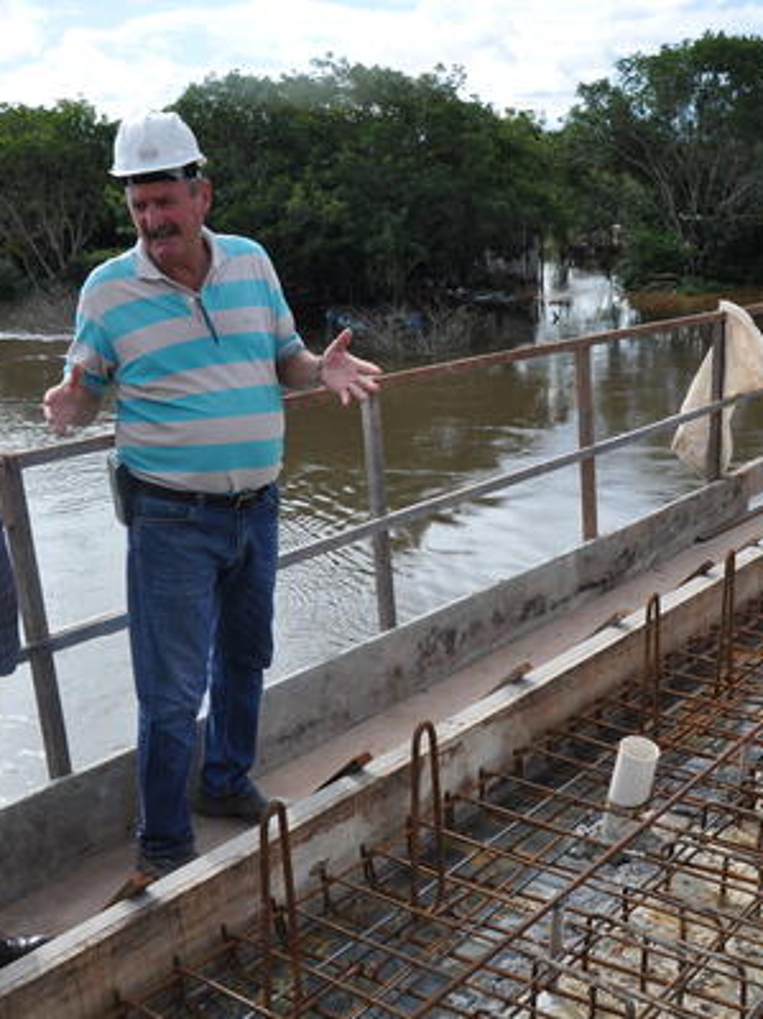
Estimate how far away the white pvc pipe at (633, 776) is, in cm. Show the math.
Edge pixels: (642, 735), (626, 809)
Actual size ≈ 18.1 cm
Size in pixels = sqrt((642 - 626)^2 + (809 - 735)^2) = 76 px
Focal length ≈ 1170 px
Distance = focal length * actual size / size in pixels = 1170 * 18.1 / 76 = 278.6 cm
